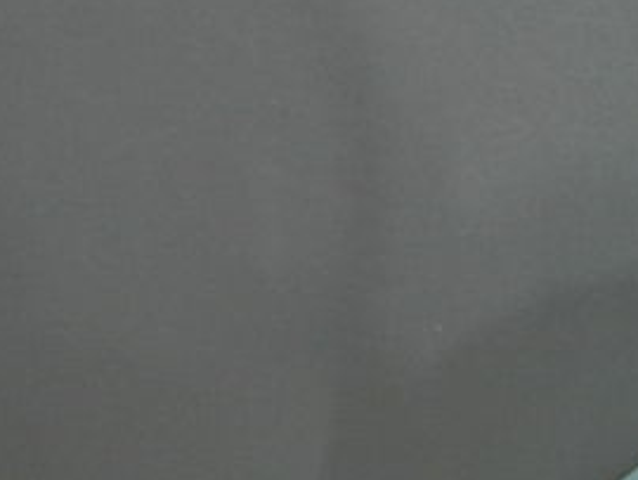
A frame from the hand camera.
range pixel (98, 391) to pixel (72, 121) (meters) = 0.05
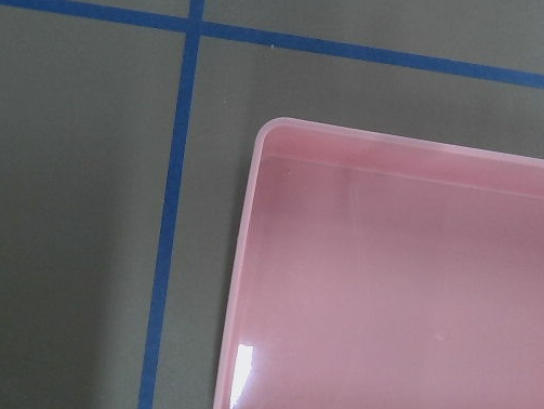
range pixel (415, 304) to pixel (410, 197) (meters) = 0.08
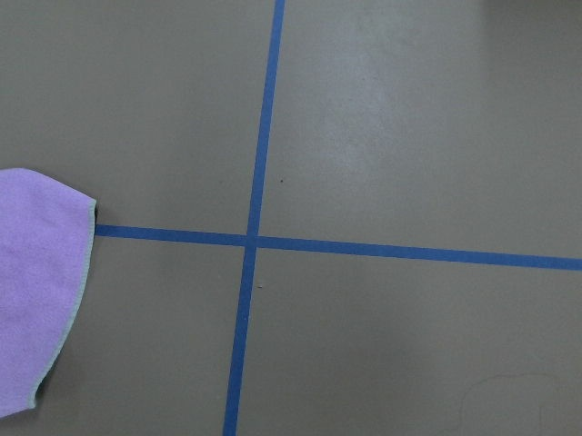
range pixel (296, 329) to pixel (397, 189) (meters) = 0.15
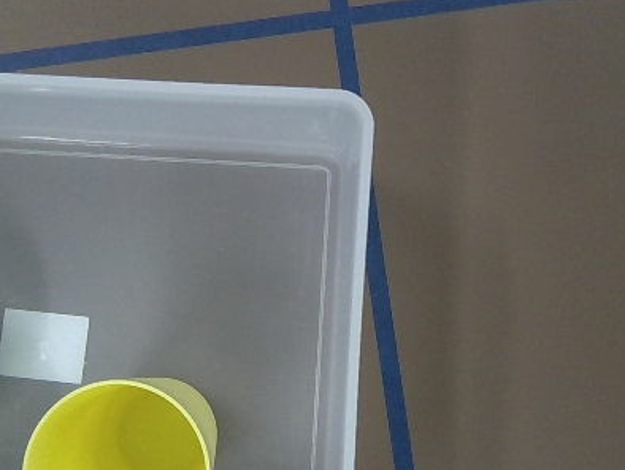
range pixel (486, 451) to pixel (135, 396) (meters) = 0.18
